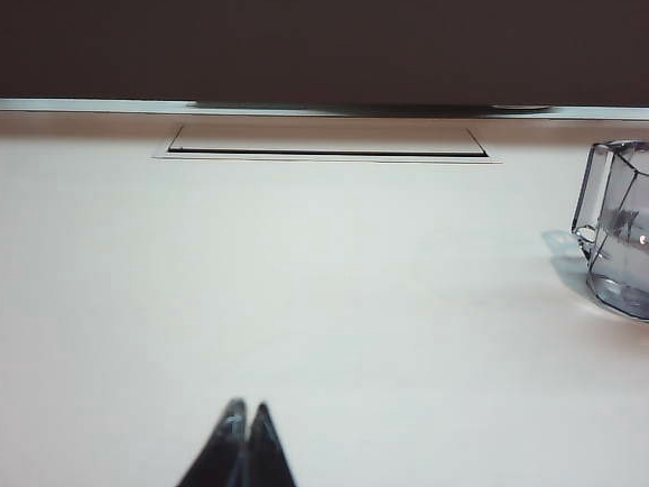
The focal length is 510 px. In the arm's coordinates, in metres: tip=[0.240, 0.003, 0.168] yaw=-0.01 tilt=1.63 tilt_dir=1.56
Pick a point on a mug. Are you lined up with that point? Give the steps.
Mug: pixel (618, 230)
Where the gripper would land if lowered straight down: below the image
Offset right in the image ≈ 0.219 m
Offset up in the image ≈ 0.236 m
Image right, in the arm's axes = (cos(yaw), sin(yaw)) = (cos(-0.01), sin(-0.01)) = (1.000, -0.010)
Image up, in the arm's axes = (-sin(yaw), cos(yaw)) = (0.010, 1.000)
Move = offset right × image right + offset up × image up = 0.219 × (1.000, -0.010) + 0.236 × (0.010, 1.000) = (0.221, 0.234) m
Goal = tip + move = (0.240, 0.003) + (0.221, 0.234) = (0.461, 0.237) m
Distance to move = √(0.221² + 0.234²) = 0.322 m
Lined up (within 0.02 m)? 0.322 ≥ 0.02, so no
